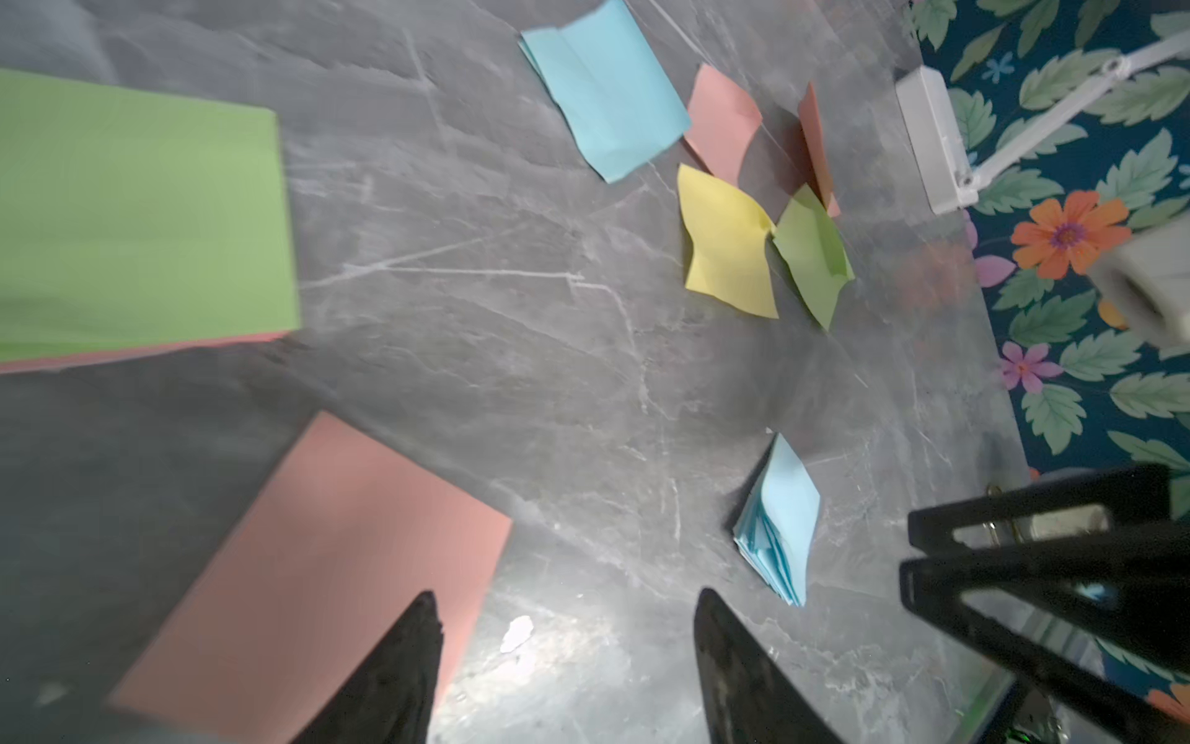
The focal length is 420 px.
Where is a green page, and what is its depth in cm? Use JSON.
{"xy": [146, 246], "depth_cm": 11.7}
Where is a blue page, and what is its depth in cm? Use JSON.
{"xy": [597, 66], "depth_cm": 21.9}
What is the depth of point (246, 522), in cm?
11.8
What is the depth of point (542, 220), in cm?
18.7
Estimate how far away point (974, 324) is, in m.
0.456
